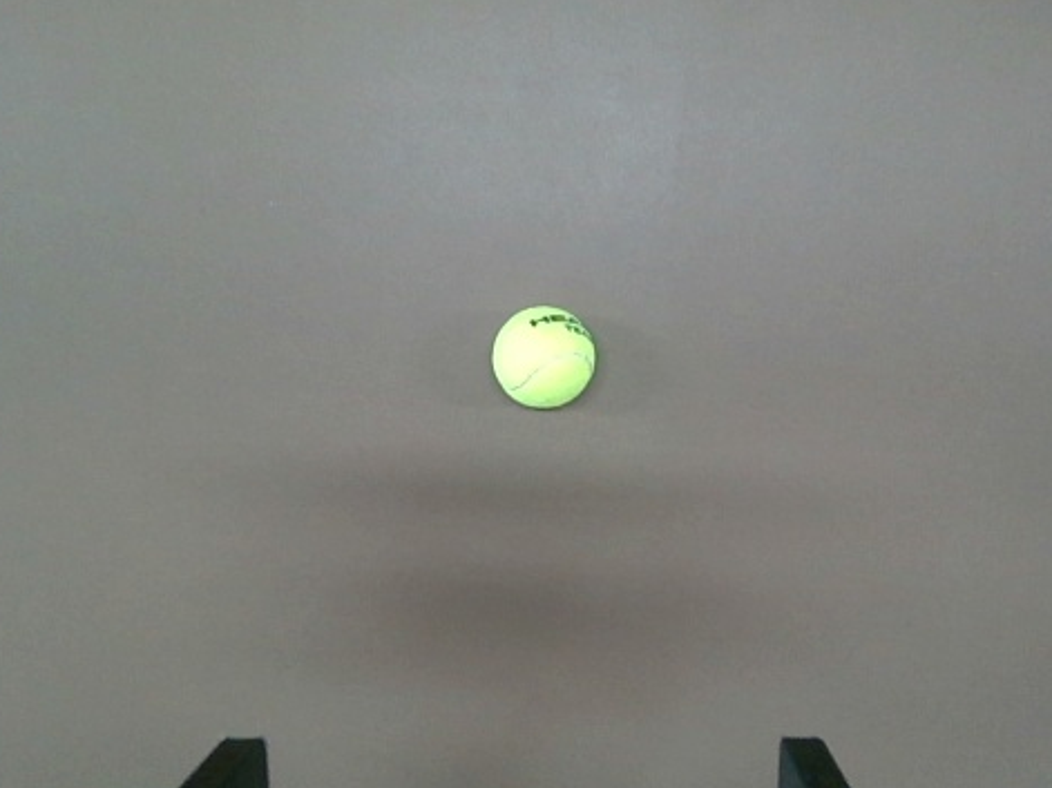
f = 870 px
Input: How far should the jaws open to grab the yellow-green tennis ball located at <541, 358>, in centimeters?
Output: The yellow-green tennis ball located at <541, 358>: about 6.5 centimeters.
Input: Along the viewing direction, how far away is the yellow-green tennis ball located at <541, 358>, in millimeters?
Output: Roughly 538 millimeters.
